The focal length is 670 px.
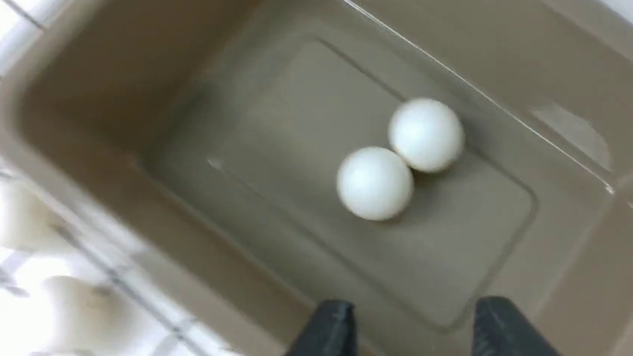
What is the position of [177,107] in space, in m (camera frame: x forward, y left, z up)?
(0.411, 0.081, 0.041)

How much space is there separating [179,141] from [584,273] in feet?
0.794

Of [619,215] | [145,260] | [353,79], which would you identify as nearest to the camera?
[145,260]

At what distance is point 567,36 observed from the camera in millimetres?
318

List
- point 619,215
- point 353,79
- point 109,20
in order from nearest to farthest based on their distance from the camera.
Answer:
point 109,20 → point 619,215 → point 353,79

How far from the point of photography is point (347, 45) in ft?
1.356

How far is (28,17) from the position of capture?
1.450ft

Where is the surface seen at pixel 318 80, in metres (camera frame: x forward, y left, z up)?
(0.409, -0.001, 0.059)

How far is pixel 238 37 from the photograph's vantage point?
419 mm

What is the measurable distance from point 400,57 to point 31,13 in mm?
230

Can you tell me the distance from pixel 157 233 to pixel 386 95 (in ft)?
0.522

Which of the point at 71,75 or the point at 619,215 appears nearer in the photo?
the point at 71,75

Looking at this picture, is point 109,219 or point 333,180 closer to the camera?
point 109,219

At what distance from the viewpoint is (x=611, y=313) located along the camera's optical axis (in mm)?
302

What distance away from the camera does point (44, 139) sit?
1.086 ft

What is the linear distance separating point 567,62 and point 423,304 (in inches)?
5.98

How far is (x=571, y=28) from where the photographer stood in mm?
312

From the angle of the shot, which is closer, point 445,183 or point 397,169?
point 397,169

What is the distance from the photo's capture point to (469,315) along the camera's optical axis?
36.9cm

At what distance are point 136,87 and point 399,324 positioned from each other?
19.2 centimetres

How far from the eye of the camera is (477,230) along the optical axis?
14.95 inches

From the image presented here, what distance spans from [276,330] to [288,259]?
0.085 metres

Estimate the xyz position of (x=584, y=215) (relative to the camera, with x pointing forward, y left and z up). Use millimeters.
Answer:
(378, -155, -22)
